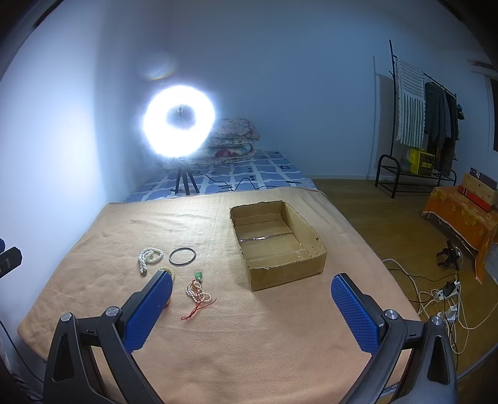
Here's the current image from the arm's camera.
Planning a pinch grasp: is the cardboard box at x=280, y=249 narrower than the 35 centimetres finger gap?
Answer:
Yes
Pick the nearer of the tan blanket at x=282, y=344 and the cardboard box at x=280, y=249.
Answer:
The tan blanket
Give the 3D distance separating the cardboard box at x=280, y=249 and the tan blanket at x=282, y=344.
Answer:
246 millimetres
